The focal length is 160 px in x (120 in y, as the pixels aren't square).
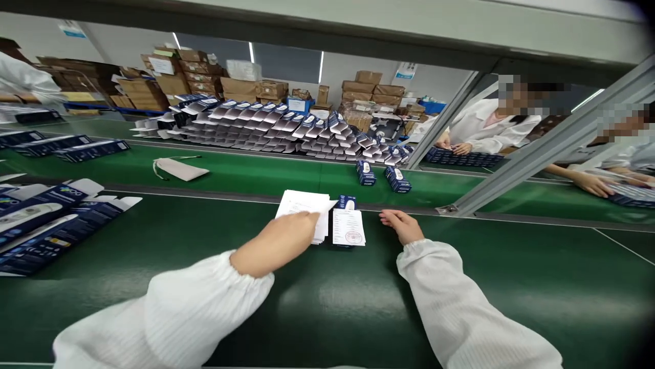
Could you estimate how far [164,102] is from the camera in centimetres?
312.7

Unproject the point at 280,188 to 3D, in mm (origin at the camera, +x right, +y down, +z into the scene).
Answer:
(-147, 13, 546)

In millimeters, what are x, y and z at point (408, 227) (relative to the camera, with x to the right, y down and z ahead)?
(187, 122, 356)

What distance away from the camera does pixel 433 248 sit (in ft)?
0.994

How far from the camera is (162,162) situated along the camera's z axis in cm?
55.5

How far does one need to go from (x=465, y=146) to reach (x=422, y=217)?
66.6 cm

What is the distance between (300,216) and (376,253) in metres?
0.245

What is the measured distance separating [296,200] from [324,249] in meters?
0.164

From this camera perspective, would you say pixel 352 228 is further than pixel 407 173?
No

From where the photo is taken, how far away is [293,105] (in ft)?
9.698

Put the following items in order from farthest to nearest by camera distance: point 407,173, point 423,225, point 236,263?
point 407,173 > point 423,225 > point 236,263

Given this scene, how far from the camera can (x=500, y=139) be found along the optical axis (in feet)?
2.964

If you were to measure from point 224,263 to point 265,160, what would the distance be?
569mm

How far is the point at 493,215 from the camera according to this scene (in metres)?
0.524

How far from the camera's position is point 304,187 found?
562 millimetres

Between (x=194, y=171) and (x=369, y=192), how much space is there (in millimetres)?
602

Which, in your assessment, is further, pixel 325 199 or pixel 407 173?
pixel 407 173

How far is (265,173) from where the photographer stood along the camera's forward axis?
0.600 metres

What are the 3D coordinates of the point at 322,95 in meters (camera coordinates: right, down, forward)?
(-0.026, -2.338, 3.137)

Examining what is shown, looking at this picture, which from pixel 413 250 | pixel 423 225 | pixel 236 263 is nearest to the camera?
pixel 236 263

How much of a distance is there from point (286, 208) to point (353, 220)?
0.158 m

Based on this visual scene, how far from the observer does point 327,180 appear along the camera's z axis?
616 millimetres

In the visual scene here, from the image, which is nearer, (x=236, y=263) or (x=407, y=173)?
(x=236, y=263)
